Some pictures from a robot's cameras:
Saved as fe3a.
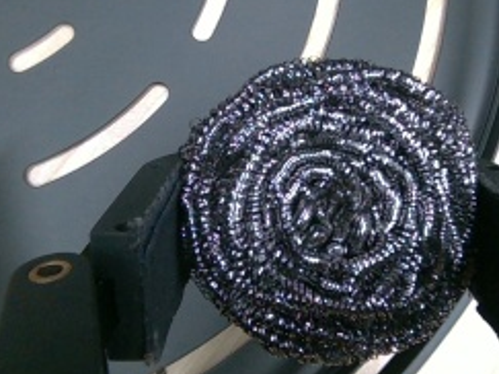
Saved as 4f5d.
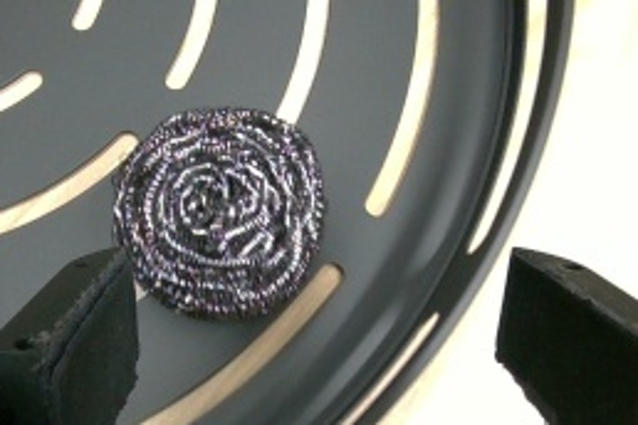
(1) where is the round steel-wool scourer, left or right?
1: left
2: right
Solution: 1
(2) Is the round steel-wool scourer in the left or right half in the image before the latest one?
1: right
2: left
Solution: 1
